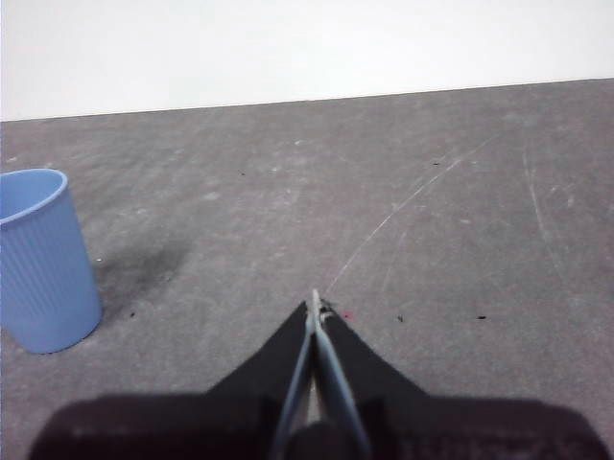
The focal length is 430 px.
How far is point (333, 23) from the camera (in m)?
0.668
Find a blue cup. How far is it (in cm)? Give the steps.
Position in the image: (50, 304)
Edge pixels: (15, 172), (59, 349)
Size in pixels = sqrt((59 - 15)^2 + (349 - 172)^2) = 182 px
Real size: about 12.1 cm
Distance = focal length * real size / size in pixels = 430 * 12.1 / 182 = 28.6 cm
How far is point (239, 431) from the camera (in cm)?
5.3
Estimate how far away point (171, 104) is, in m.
0.758
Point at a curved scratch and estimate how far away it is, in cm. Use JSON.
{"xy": [493, 136], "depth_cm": 53.3}
